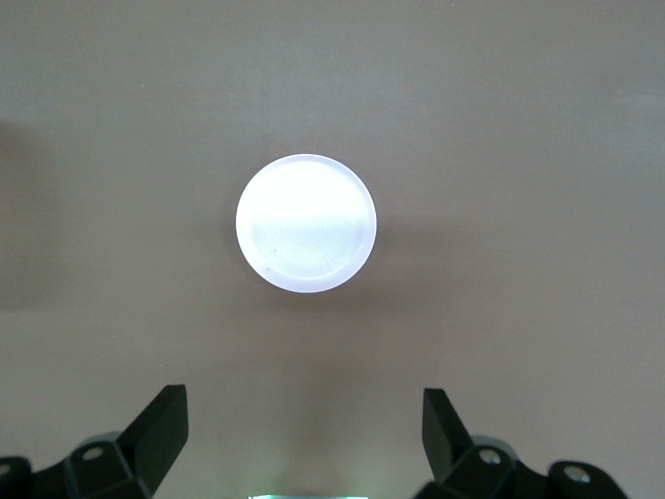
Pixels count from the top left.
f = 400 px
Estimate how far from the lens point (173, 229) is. About 21.4 in.
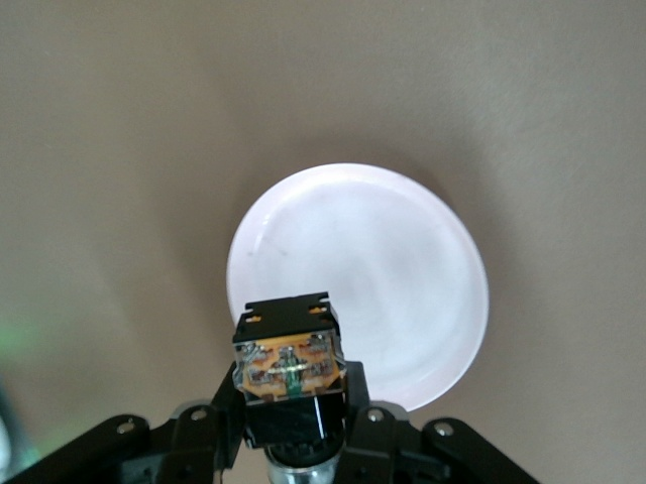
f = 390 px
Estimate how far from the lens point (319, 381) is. About 5.0 in.
